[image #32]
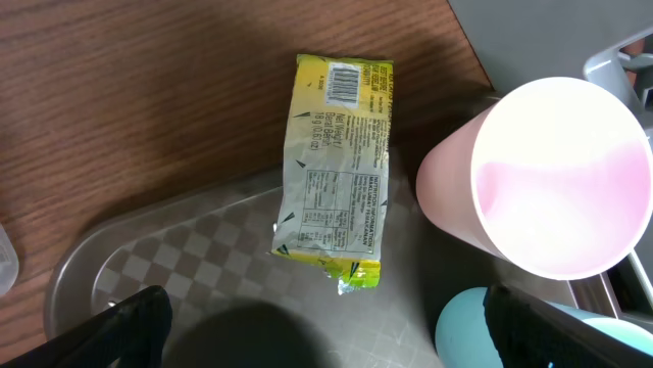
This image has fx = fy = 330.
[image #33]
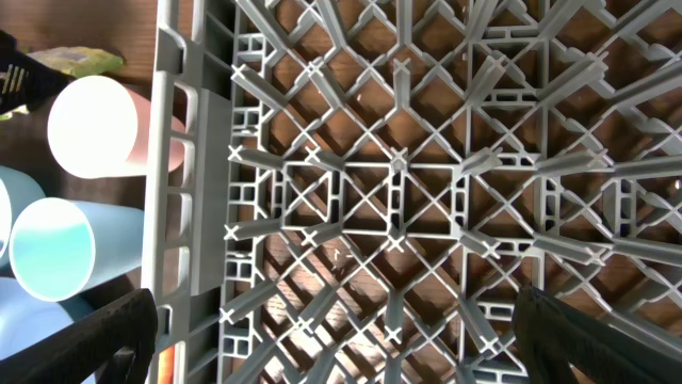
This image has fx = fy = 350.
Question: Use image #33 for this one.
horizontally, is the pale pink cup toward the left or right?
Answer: left

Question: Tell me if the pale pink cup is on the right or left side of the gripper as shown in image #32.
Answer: right

